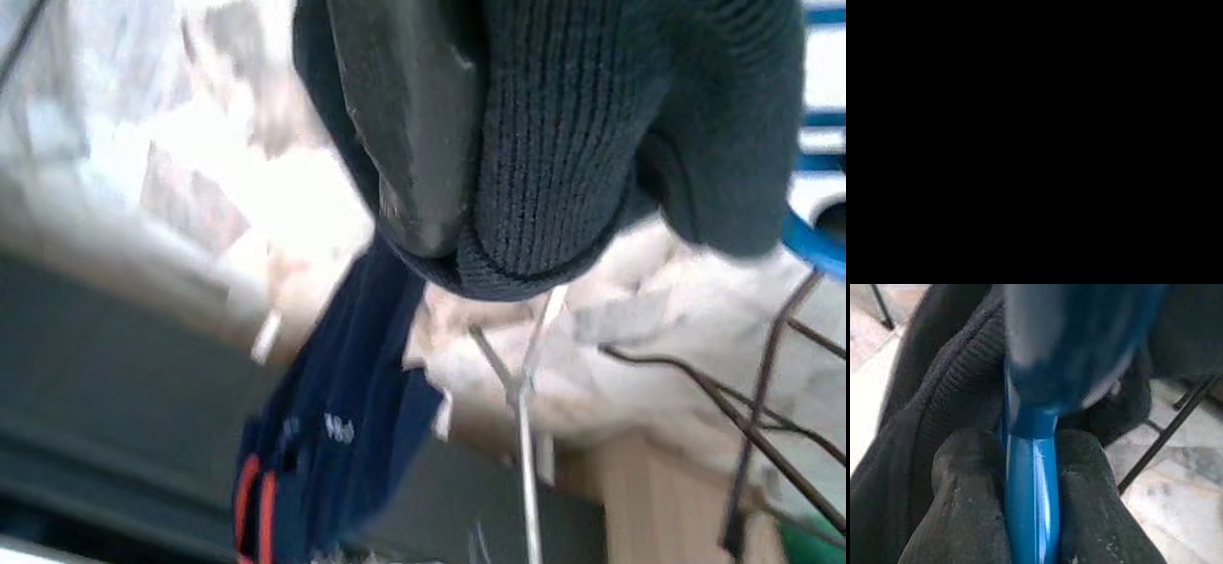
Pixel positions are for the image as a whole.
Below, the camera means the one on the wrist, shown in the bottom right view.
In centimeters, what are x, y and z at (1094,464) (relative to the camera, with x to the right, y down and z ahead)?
(1.0, 0.7, 8.1)

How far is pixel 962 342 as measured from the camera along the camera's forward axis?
0.095 m

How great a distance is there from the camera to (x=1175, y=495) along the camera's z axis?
1133 mm

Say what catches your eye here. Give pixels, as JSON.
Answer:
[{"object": "blue hanger", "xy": [1034, 514]}]

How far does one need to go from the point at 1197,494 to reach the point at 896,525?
115.1 cm

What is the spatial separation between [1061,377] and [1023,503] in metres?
0.021

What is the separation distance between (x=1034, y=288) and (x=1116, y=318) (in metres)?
0.013

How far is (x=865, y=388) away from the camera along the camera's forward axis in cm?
97.8

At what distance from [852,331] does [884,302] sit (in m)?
0.152

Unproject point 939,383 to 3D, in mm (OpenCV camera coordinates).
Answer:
(-21, -9, 96)

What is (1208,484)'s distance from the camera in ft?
3.933

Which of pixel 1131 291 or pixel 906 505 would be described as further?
pixel 906 505

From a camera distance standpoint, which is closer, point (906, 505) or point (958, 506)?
point (958, 506)

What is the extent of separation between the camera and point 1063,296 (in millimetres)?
66

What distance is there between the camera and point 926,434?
0.333ft

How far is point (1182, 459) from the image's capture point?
1.225 metres

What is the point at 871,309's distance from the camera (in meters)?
1.143
